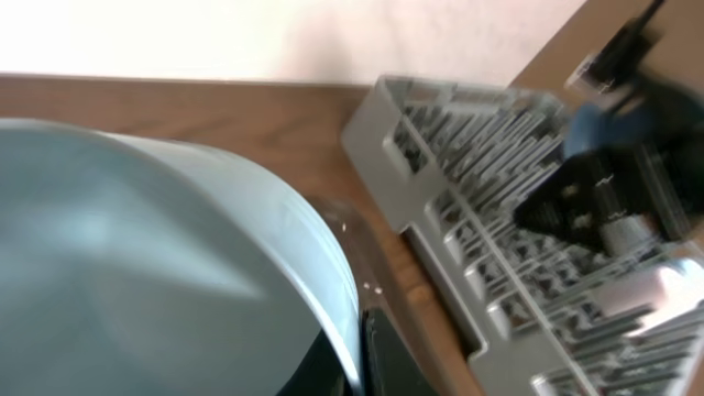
camera to the spot at pixel (634, 320) distance pls
=> 0.455 meters.
Tell me the distance between the camera and the spot at pixel (483, 268).
=> 0.353 meters.
Estimate the distance between the camera and the spot at pixel (116, 66).
=> 0.373 meters.
Length of the straight line joining the spot at pixel (270, 138) and the spot at pixel (33, 331)?
=> 0.343 meters.
Estimate depth: the spot at pixel (338, 177).
=> 0.445 meters.
What's the range from the camera to the spot at pixel (397, 209)?
=> 0.421 meters.
Give me the difference in range between the spot at pixel (270, 138) and the spot at pixel (33, 331), the first being farther.
=> 0.323 meters.
